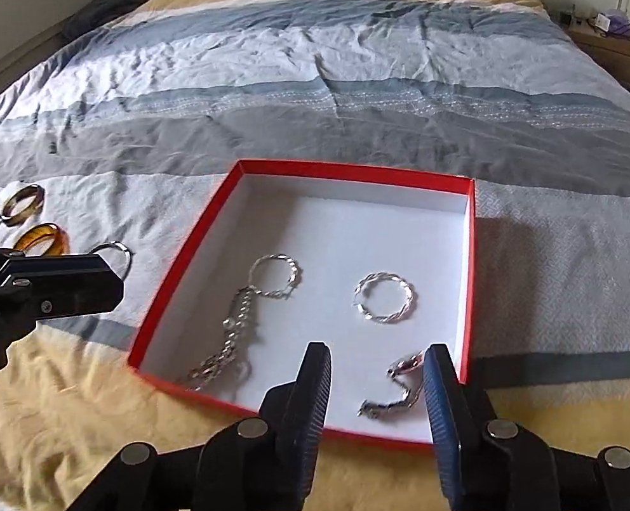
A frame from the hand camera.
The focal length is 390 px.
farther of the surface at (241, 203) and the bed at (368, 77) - The bed at (368, 77)
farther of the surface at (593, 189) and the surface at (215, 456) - The surface at (593, 189)
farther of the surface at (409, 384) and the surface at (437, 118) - The surface at (437, 118)
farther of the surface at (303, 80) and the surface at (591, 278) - The surface at (303, 80)
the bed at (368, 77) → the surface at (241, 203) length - 33.1 cm
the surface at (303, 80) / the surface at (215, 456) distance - 57.0 cm
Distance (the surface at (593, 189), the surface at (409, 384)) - 28.3 cm
